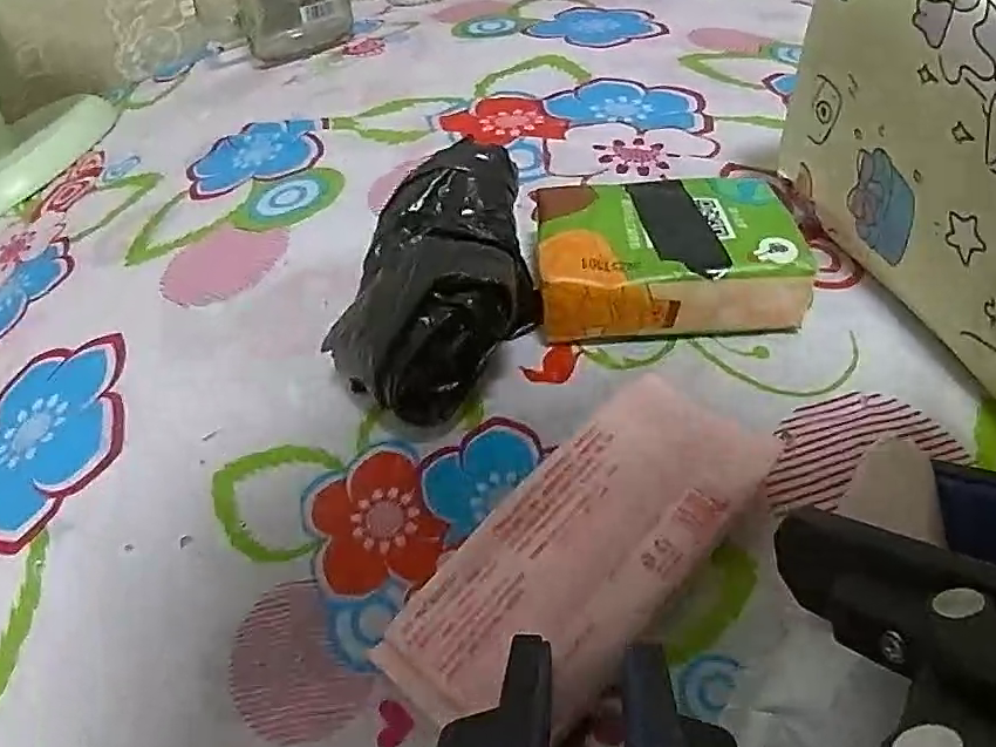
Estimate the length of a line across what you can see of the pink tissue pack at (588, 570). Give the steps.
True span ≈ 4.0 cm
Endpoints: (502, 501), (653, 622)
Span in the image = √((653 - 502)² + (622 - 501)²) = 193 px
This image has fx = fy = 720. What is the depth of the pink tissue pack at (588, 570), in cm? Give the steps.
Distance from the camera = focal length × true span / span in the image = 720 × 4.0 / 193 = 14.9 cm
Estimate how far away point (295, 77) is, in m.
0.37
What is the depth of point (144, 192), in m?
0.29
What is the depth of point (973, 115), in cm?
13.5
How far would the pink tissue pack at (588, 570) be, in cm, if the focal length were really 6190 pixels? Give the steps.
Distance from the camera = focal length × true span / span in the image = 6190 × 4.0 / 193 = 128.3 cm
